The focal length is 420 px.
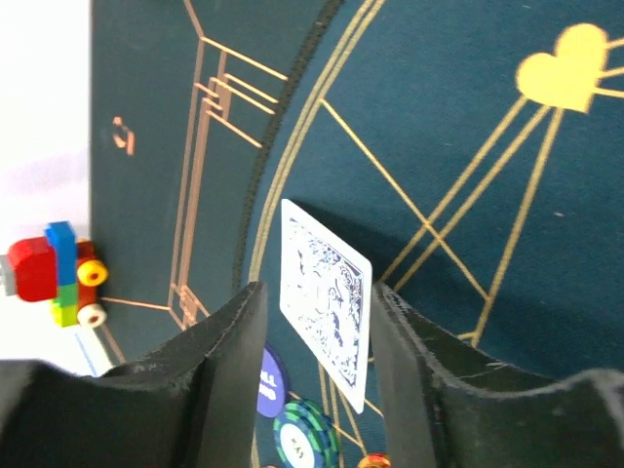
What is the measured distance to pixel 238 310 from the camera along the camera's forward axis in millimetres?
112

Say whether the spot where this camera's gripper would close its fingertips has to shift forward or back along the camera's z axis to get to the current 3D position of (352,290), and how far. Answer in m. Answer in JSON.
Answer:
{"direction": "forward", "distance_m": 0.028}

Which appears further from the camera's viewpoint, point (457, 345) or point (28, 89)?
point (28, 89)

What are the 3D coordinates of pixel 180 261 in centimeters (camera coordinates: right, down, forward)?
(-10.2, 2.2, 33.3)

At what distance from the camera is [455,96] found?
0.468ft

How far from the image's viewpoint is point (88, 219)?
20.19 inches

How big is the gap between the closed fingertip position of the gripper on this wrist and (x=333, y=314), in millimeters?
44

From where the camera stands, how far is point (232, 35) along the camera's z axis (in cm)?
23.8

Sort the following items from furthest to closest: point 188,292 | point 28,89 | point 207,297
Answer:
1. point 28,89
2. point 188,292
3. point 207,297

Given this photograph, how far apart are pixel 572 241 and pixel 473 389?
8.6 cm

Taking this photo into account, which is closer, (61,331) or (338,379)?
(338,379)

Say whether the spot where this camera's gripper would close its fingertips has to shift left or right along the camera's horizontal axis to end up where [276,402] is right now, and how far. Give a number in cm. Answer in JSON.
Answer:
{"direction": "left", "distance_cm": 2.2}

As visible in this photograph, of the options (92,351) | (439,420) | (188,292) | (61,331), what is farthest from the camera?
(61,331)

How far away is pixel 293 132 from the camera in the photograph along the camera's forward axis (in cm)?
20.7

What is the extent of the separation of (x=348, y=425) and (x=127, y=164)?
304mm

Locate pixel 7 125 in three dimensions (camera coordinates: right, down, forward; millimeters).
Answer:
(-323, -115, 453)

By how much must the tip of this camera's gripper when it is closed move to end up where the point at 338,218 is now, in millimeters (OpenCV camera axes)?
(11, -35, 45)

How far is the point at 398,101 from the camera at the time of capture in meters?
0.160

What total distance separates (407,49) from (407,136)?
0.102 feet

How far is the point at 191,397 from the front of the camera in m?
0.066

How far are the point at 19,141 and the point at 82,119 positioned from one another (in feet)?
0.223

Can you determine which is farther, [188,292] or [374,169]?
[188,292]

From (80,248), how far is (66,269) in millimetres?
27

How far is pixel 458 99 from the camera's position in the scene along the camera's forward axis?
142 mm

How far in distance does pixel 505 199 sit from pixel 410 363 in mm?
73

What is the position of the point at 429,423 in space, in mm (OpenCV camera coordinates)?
(22, 35, 76)

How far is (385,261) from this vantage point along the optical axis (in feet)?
0.577
